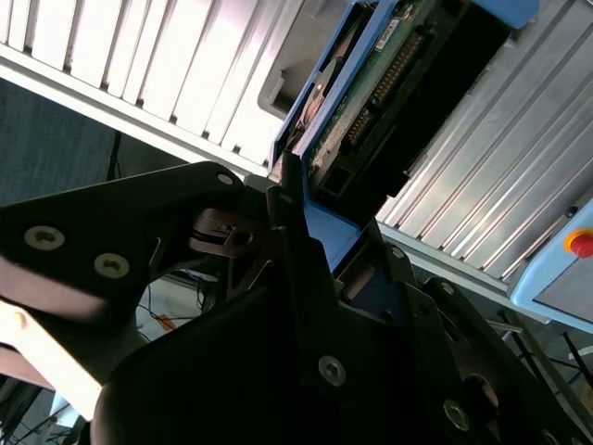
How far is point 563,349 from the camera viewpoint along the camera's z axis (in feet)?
5.893

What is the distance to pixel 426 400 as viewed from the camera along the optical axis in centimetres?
7.0

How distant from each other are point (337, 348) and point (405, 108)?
3.28 inches

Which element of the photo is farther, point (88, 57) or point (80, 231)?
point (88, 57)

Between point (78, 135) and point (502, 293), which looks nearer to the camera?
point (502, 293)

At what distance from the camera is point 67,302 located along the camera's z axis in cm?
6.4

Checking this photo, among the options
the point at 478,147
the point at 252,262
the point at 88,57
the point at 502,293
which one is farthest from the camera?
the point at 502,293

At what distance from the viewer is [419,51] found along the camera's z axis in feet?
0.375

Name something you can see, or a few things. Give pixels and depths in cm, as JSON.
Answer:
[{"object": "red button", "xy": [580, 243], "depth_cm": 45.6}]

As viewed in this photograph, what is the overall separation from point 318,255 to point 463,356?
0.176 feet

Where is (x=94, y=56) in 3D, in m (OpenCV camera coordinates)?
(-0.213, -0.174, 0.384)

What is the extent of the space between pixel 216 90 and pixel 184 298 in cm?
114.5

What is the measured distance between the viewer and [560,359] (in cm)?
183.3

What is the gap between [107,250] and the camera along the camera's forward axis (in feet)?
0.235

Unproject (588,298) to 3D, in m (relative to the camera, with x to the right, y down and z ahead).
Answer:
(0.435, 0.115, 0.538)

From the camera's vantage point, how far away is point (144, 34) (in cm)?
37.5

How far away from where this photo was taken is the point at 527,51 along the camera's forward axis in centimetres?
39.3

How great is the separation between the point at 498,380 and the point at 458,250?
0.463 m
